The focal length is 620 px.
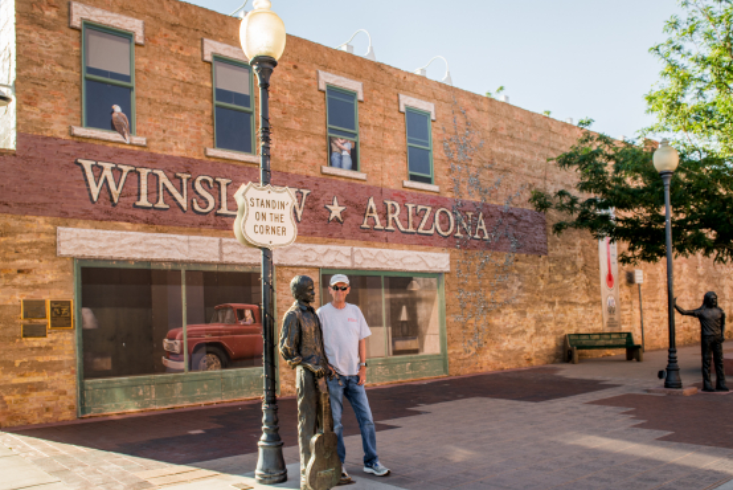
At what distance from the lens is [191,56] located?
11.7 m

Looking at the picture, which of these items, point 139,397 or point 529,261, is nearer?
point 139,397

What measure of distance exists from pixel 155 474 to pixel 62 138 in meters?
6.16

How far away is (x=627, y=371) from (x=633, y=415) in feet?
21.9

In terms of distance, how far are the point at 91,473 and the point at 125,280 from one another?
4630 mm

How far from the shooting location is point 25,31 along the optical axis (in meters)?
9.84

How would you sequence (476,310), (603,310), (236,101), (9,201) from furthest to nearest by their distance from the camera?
(603,310)
(476,310)
(236,101)
(9,201)

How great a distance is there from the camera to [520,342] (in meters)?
17.2

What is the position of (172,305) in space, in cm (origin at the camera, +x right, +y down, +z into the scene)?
(-343, 107, 1097)

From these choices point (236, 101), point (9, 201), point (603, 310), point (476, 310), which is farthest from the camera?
point (603, 310)

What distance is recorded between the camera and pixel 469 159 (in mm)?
16463

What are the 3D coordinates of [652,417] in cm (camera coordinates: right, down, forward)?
(414, 249, 886)

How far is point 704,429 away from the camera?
26.0ft

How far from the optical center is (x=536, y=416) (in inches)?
367

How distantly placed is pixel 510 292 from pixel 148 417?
10444 millimetres

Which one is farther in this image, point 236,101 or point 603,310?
point 603,310

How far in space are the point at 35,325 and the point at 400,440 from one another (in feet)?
19.3

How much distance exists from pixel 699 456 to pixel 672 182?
9863 mm

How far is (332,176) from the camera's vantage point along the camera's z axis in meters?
13.5

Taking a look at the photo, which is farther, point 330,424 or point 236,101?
point 236,101

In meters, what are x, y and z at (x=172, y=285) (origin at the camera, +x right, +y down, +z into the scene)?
(-3.44, 0.72, 11.01)

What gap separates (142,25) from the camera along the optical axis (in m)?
11.1

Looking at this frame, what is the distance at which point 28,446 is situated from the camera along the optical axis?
7819 millimetres
